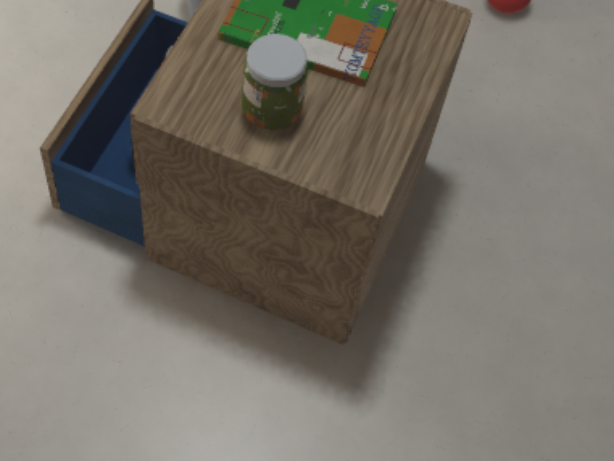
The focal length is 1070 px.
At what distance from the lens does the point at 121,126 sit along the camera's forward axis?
1.590 m

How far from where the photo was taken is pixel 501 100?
1.686 metres

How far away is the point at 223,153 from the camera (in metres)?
1.189

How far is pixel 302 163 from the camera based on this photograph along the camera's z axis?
1.192 meters

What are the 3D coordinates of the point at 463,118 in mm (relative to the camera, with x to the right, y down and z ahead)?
(239, -173, 1663)

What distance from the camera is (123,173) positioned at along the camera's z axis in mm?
1550

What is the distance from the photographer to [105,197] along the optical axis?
1423 millimetres

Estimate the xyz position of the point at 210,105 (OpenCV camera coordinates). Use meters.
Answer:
(-0.111, -0.143, 1.220)

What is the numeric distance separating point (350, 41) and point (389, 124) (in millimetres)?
118

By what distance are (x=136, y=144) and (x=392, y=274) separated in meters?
0.450

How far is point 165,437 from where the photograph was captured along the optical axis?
54.15 inches

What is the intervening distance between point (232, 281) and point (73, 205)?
25.4 cm

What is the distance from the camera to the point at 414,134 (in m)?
1.224
